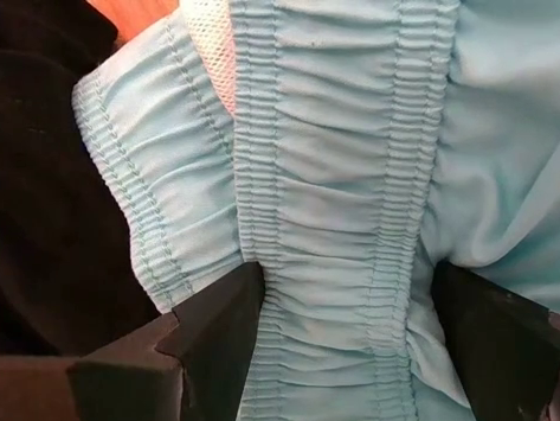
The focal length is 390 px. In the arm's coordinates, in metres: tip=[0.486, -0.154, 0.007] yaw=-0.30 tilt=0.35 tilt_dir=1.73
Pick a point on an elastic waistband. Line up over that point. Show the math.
Elastic waistband: at (330, 310)
Spot straight below the gripper: (346, 280)
Gap right in the picture ≈ -0.004 m
Gap up in the picture ≈ -0.005 m
Picture right, in the arm's axes = (cos(yaw), sin(yaw)) = (cos(-0.30), sin(-0.30)) = (0.955, -0.296)
Picture up, in the arm's axes = (-sin(yaw), cos(yaw)) = (0.296, 0.955)
Move = gap right × picture right + gap up × picture up = -0.004 × (0.955, -0.296) + (-0.005) × (0.296, 0.955) = (-0.005, -0.004) m
New position = tip + move = (0.486, -0.154) + (-0.005, -0.004) = (0.481, -0.158) m
Length of the move = √((-0.005)² + (-0.004)²) = 0.006 m
Lined up before the move (within 0.02 m)? 0.006 < 0.02, so yes
